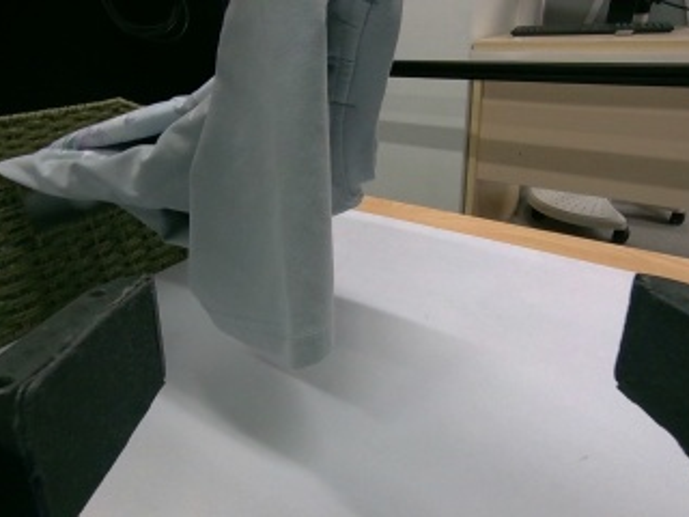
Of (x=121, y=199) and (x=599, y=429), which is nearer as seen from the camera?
(x=599, y=429)

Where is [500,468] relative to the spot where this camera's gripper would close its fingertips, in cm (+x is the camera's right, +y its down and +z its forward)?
(6.7, 9.6, 11.5)

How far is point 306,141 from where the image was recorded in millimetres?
200

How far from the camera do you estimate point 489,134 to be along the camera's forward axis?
142.5cm

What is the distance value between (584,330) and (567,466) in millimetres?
123

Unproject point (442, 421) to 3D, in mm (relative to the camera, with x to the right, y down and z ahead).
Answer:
(54, 89, 256)

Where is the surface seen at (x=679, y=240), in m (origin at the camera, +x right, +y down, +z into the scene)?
(1.204, -0.065, 1.667)

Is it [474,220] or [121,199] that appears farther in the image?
[474,220]

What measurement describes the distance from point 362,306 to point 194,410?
145 millimetres

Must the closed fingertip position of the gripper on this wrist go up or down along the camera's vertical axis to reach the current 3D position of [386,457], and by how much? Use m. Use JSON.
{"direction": "down", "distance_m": 0.094}

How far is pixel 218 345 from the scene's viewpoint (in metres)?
0.33

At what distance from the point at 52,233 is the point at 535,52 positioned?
1.29 meters

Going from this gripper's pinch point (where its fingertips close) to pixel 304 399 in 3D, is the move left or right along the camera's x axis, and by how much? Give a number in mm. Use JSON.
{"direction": "left", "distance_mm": 33}

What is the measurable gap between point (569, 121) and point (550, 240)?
3.139ft

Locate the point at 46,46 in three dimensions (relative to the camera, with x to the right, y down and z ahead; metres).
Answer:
(-0.695, -0.495, 1.084)

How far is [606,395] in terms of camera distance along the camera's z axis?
26.8 centimetres

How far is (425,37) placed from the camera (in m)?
1.39

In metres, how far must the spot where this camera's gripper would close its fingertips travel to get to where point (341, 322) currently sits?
0.23

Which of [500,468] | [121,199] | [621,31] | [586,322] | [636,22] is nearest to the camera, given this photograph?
[500,468]

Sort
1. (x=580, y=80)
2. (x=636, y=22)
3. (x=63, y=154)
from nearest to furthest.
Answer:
(x=63, y=154) → (x=580, y=80) → (x=636, y=22)

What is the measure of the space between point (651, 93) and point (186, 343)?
50.89 inches

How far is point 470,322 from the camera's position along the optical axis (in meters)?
0.34

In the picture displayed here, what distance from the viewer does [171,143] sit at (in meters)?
0.26

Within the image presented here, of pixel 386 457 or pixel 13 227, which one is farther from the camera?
pixel 13 227

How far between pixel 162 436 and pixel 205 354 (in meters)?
0.07

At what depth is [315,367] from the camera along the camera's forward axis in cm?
30.1

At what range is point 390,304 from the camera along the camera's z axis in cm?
36.2
